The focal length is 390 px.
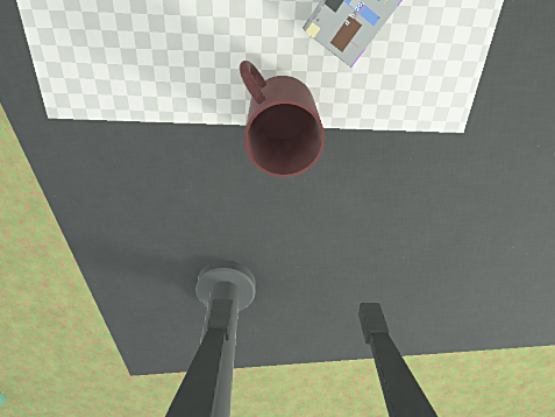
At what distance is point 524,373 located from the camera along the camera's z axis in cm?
214.4

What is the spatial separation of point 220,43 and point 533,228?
1.600 ft

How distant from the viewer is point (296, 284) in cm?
59.7

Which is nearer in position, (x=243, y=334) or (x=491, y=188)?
(x=491, y=188)

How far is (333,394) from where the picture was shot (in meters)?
2.23

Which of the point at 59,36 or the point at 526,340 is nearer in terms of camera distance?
the point at 59,36

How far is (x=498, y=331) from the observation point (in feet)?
2.15

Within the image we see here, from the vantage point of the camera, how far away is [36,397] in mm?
2226

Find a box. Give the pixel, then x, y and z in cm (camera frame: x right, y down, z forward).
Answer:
(353, 18), at (7.3, -18.3, 37.4)

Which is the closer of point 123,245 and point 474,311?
point 123,245

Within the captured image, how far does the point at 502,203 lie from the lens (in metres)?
0.53

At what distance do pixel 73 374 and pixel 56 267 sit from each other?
30.40 inches

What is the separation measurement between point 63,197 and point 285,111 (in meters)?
0.32

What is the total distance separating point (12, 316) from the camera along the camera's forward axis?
1886mm

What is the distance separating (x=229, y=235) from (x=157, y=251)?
111 mm

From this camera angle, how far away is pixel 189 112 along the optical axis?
456mm

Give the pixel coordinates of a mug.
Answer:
[280, 126]

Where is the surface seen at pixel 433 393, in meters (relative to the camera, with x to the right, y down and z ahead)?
(0.896, 1.062, 2.230)

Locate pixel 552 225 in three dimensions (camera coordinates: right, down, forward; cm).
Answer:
(38.4, 2.4, 54.5)
